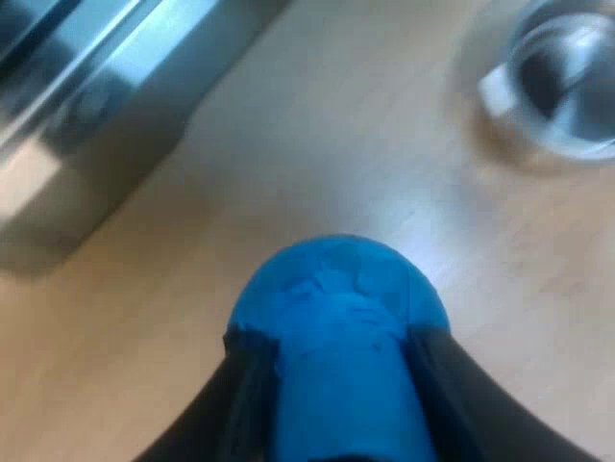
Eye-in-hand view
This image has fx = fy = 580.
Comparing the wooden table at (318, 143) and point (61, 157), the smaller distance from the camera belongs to point (61, 157).
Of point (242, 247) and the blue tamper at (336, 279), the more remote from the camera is point (242, 247).
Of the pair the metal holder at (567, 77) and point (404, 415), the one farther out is the metal holder at (567, 77).
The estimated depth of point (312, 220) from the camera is 230 mm.
